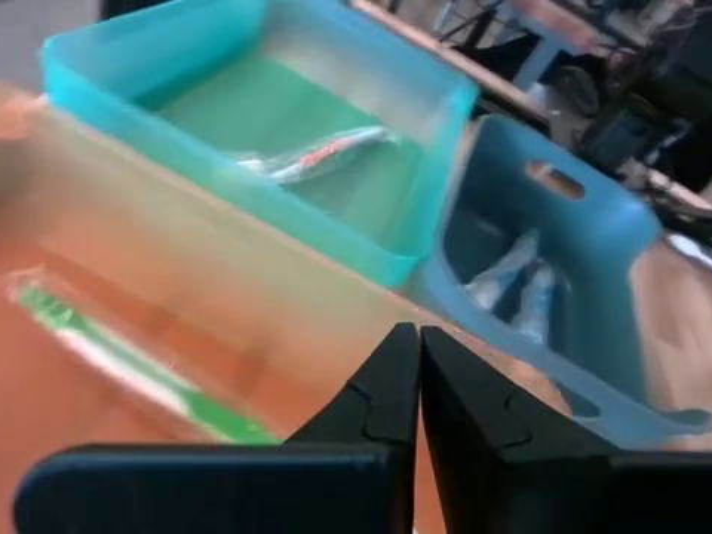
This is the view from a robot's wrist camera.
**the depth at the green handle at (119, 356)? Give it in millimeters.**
183

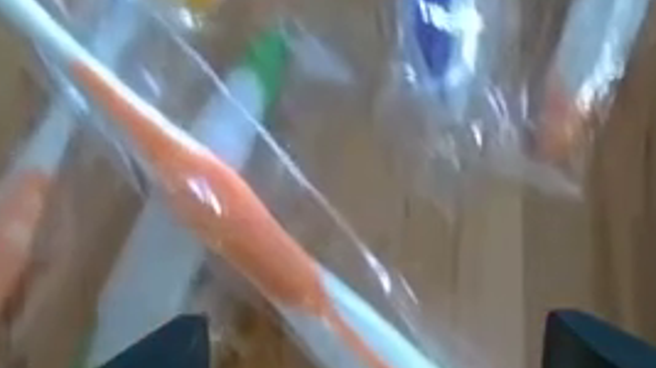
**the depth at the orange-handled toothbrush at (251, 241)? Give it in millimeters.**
133

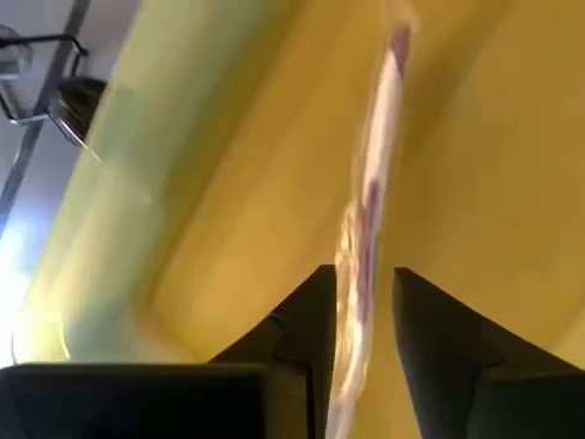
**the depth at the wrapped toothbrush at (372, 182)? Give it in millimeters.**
156

